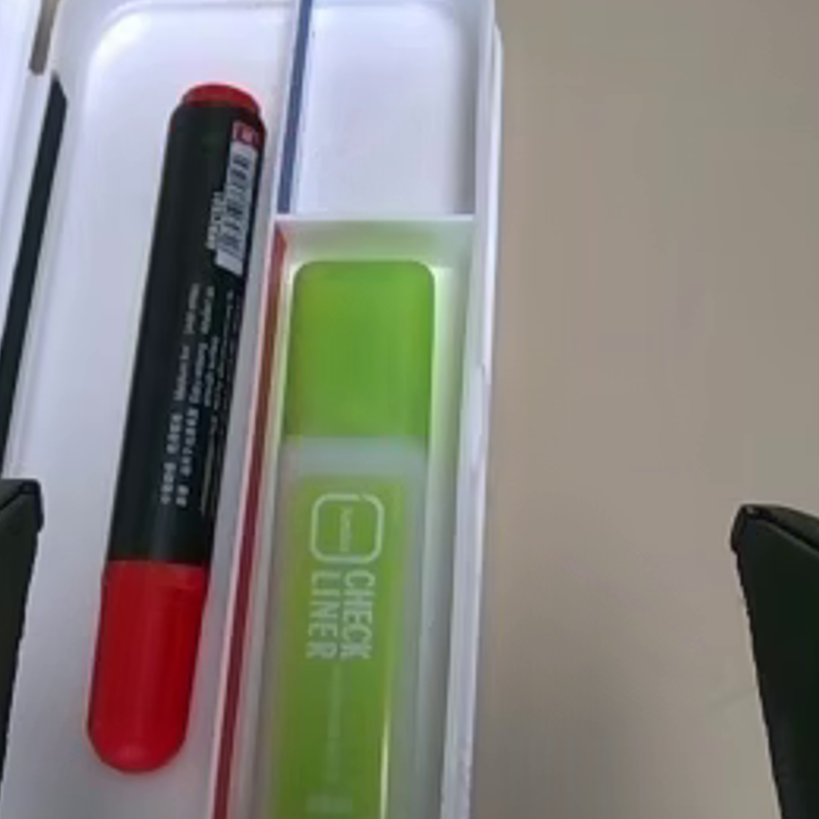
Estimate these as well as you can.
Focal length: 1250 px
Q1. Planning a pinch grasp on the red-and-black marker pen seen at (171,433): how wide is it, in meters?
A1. 0.016 m

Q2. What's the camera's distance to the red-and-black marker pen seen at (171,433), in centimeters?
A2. 20.9 cm

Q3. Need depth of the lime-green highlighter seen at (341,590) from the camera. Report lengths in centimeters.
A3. 19.9 cm

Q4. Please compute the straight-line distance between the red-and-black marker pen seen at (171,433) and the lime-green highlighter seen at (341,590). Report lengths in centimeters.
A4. 3.9 cm

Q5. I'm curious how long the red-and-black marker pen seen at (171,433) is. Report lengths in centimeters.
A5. 12.5 cm

